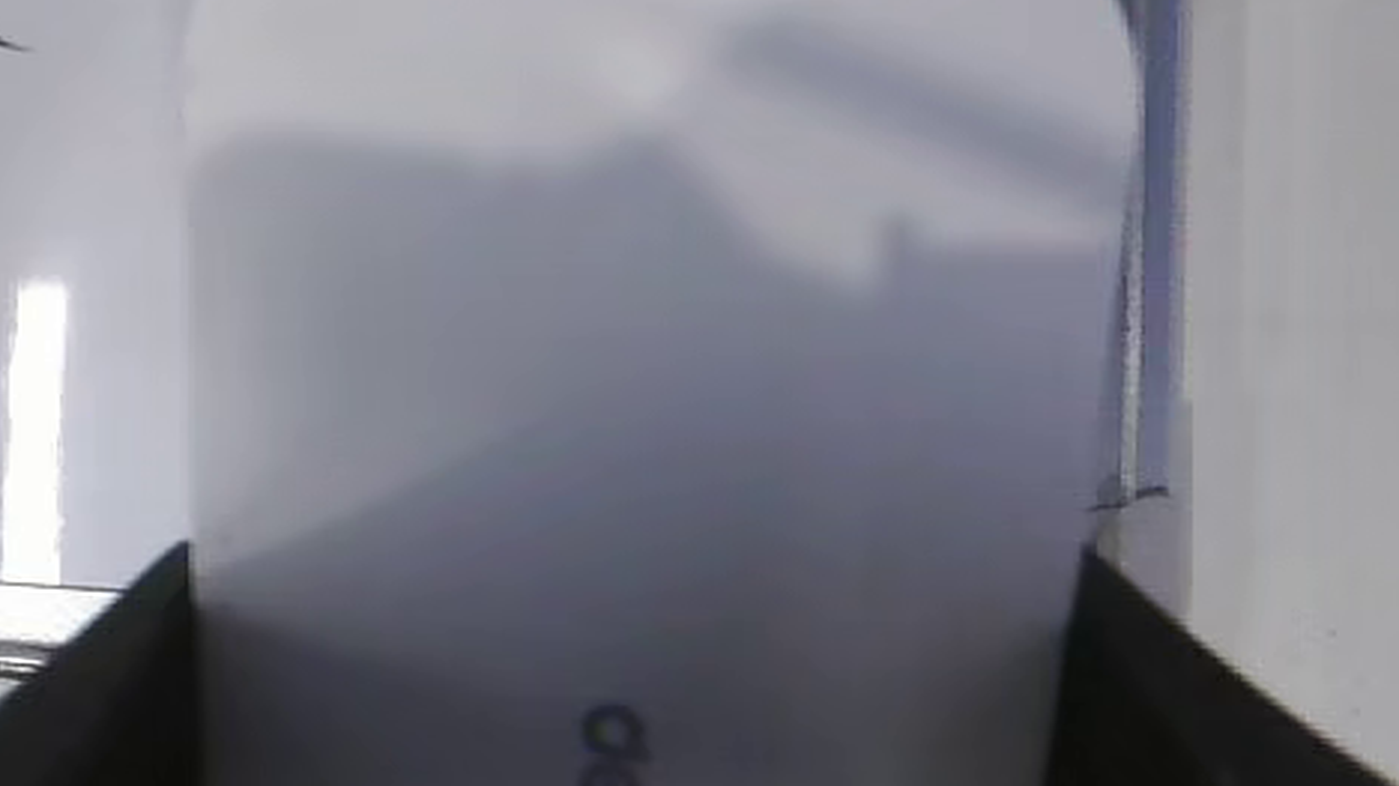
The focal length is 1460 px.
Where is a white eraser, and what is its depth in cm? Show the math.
Pixel: (650, 401)
Opposite edges: (198, 469), (1095, 469)
Apparent size = 1095 - 198 = 897 px
Physical size ≈ 6.2 cm
Distance = focal length * physical size / apparent size = 1460 * 6.2 / 897 = 10.1 cm
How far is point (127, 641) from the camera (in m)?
0.098
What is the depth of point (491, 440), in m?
0.100
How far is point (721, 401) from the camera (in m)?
0.099
